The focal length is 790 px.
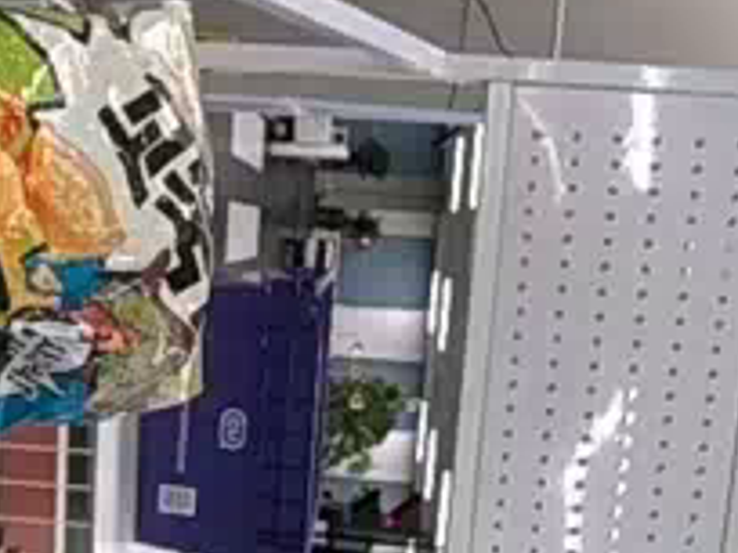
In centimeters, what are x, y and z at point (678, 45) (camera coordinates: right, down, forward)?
(76.9, -58.0, 211.7)

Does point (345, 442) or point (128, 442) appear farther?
point (345, 442)

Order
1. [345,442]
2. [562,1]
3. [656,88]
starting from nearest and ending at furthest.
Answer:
[656,88], [562,1], [345,442]

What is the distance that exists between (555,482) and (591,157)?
0.215 metres

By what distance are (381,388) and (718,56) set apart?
6.910 metres

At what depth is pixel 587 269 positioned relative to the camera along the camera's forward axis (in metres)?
0.526

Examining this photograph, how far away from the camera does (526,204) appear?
0.521 m

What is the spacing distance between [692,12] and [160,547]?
1.808 metres

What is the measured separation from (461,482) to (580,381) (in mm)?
103

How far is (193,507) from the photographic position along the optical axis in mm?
1377

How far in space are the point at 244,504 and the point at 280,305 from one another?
36.6cm

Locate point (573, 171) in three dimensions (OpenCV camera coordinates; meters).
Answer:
(0.127, -0.066, 0.521)

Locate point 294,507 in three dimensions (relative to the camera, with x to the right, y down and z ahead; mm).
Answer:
(-133, 410, 1360)

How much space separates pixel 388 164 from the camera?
8.996m

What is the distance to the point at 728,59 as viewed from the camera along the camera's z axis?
212.0 cm

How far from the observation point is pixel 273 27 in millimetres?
2160

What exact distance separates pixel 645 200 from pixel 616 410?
0.137 metres

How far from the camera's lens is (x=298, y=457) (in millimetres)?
1354

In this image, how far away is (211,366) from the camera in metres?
1.357

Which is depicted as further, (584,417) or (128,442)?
(128,442)

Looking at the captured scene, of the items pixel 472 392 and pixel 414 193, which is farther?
pixel 414 193

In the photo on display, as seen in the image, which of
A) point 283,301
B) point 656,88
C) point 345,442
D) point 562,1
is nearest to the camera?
point 656,88

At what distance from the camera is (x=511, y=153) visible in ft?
1.699
